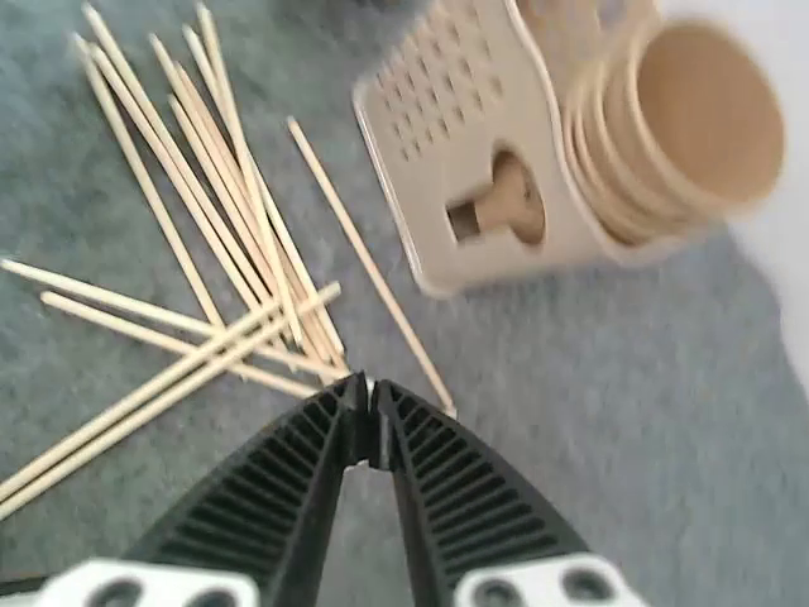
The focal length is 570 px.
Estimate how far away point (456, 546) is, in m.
0.084
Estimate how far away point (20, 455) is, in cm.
26.0
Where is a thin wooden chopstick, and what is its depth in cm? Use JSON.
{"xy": [103, 94], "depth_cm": 29.2}
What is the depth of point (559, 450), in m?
0.389
